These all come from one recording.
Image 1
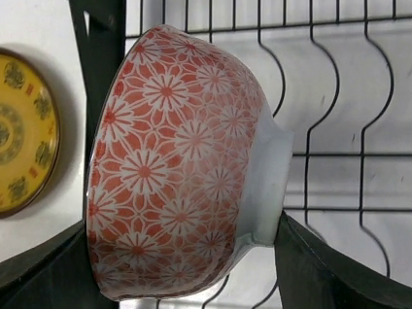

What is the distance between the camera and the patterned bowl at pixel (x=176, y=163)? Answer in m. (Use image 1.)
0.111 metres
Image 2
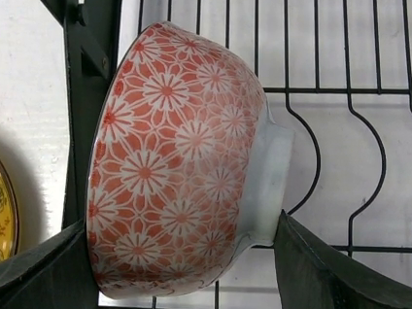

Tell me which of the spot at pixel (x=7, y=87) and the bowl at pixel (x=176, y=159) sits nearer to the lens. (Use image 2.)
the bowl at pixel (x=176, y=159)
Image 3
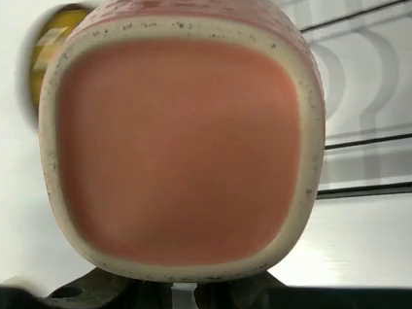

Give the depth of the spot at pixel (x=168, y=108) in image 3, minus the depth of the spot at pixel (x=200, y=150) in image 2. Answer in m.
-0.039 metres
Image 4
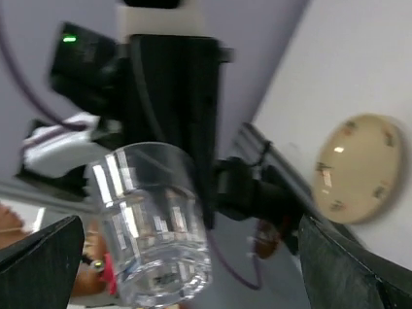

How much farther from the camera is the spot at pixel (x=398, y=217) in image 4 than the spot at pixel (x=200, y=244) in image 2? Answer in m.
0.324 metres
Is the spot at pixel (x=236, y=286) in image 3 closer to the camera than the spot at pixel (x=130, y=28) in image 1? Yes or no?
yes
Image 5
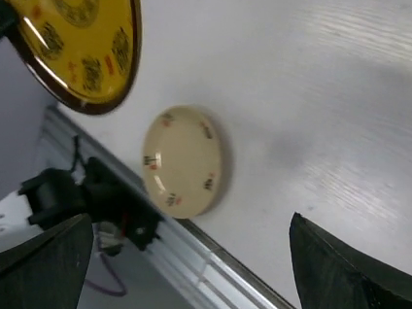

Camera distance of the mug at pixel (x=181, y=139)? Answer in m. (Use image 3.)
0.075 metres
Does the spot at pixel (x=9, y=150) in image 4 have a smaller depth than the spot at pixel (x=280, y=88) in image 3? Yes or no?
no
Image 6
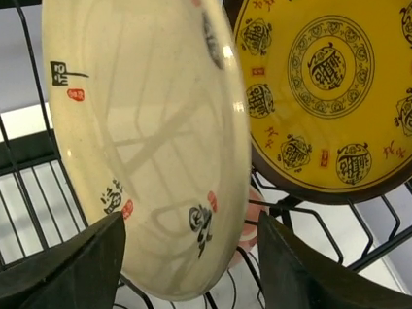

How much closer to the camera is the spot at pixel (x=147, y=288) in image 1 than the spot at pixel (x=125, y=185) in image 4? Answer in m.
0.071 metres
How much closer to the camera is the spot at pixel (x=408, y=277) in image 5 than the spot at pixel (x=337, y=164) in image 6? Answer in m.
0.131 metres
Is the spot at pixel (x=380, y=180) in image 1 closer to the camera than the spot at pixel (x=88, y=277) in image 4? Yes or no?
yes
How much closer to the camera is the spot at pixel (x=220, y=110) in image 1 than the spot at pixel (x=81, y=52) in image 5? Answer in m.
0.105 metres
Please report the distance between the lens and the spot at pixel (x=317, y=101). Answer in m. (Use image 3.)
0.074 metres
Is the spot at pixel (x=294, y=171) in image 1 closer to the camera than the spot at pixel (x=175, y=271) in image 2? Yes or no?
no
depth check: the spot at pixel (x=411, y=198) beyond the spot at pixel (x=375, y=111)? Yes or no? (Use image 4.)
no
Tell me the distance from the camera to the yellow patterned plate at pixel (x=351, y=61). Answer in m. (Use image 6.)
0.202 metres
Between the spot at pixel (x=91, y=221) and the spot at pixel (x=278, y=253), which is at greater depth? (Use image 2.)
the spot at pixel (x=278, y=253)
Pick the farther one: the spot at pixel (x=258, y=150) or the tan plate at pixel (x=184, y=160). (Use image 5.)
the tan plate at pixel (x=184, y=160)
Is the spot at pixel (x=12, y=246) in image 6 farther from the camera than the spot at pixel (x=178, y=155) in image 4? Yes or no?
yes
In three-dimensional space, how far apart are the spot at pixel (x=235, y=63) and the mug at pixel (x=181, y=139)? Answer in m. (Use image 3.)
0.018 metres
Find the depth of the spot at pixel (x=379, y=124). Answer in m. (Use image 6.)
0.196 metres
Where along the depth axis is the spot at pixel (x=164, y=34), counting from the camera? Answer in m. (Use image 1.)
0.132 metres
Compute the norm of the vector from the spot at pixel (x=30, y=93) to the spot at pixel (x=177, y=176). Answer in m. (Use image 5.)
0.406 metres
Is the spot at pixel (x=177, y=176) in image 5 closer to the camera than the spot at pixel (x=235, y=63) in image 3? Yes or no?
no
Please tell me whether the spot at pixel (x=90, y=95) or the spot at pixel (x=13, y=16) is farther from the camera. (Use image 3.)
the spot at pixel (x=13, y=16)
